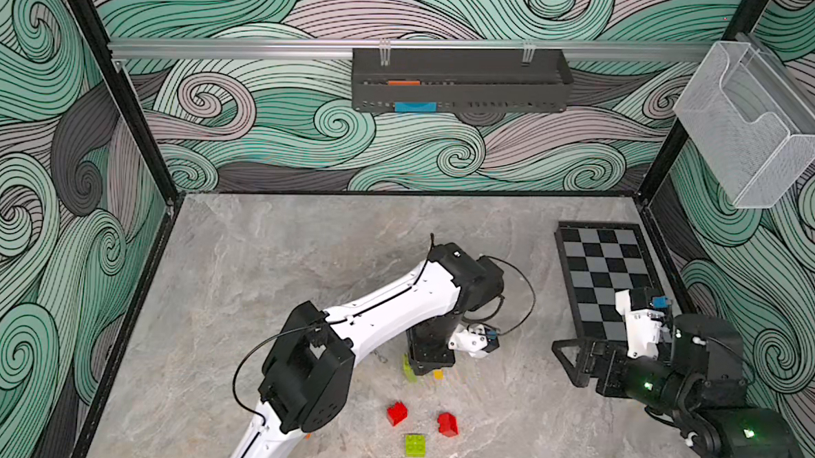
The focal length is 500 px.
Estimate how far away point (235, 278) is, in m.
1.08
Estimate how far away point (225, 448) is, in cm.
84.7
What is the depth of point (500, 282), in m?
0.77
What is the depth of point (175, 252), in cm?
112.5
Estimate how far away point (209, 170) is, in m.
1.23
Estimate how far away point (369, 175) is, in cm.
123.6
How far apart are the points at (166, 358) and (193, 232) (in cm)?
31.9
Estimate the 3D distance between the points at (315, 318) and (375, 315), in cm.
7.0
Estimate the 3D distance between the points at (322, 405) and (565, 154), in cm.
90.0
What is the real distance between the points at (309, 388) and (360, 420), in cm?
37.4
